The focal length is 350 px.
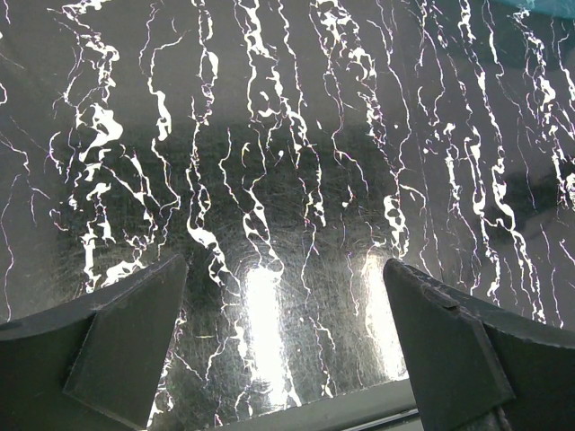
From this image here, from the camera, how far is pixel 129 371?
0.097 meters

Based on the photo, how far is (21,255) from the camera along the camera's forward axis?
0.966ft

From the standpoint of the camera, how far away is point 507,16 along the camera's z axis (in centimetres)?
52.3

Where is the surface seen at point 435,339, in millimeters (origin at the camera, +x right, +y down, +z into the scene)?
(42, 34, 99)

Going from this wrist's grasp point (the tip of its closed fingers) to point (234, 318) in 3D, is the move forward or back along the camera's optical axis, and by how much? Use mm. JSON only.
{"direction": "forward", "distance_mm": 187}

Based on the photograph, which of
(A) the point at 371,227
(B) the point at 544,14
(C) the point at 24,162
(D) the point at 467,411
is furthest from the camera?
(B) the point at 544,14

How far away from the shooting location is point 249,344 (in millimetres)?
336

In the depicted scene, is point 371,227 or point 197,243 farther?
point 371,227

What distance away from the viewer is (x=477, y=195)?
1.468 feet

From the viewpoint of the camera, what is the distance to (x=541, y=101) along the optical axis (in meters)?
0.513

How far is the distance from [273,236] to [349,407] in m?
0.191

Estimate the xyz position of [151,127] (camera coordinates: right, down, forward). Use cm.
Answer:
(-13.6, -9.1, 34.4)

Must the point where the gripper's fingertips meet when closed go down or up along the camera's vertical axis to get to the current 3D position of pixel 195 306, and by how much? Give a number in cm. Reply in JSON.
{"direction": "down", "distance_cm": 6.3}

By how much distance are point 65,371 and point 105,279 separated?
26.9cm

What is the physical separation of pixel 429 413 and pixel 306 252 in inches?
10.55

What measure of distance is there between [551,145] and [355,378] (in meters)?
0.437

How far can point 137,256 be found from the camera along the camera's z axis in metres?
0.320

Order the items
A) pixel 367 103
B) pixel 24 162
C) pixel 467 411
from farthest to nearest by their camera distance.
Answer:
pixel 367 103 → pixel 24 162 → pixel 467 411

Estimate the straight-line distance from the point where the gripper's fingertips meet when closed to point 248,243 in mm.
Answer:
207

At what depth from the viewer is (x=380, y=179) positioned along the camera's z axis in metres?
0.410

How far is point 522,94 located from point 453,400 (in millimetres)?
559

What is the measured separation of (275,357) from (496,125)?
0.423m

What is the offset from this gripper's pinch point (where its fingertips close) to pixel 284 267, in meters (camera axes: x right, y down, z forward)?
(-0.003, 0.030, 0.210)

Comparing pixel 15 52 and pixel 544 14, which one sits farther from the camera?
pixel 544 14

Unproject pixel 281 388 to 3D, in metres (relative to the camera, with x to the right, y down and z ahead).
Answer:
(-0.007, 0.165, 0.338)

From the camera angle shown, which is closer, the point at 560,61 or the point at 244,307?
the point at 244,307

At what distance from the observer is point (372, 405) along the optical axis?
362 millimetres
